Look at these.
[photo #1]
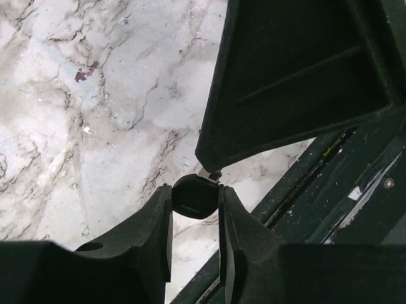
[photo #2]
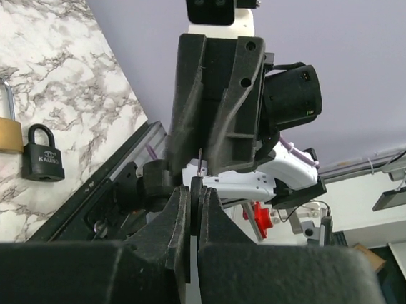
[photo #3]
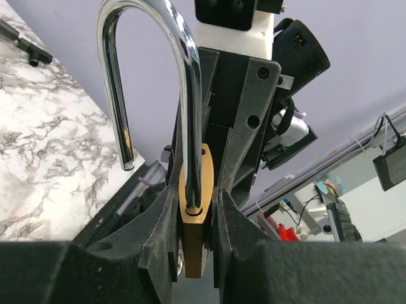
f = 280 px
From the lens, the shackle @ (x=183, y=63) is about 93 mm away.
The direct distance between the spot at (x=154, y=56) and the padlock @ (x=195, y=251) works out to 719 mm.
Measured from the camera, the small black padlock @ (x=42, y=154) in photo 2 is 407 mm away.
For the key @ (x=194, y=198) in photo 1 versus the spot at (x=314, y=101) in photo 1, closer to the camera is the spot at (x=314, y=101) in photo 1.
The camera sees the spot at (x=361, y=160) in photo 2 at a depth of 729 mm.
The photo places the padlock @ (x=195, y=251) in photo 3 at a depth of 127 mm.
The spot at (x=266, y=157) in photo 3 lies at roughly 575 mm from the camera.
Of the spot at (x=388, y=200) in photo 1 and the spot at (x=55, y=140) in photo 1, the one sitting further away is the spot at (x=388, y=200) in photo 1.
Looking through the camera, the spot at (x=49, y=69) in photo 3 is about 721 mm away.
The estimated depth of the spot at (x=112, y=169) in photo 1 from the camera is 261 mm.
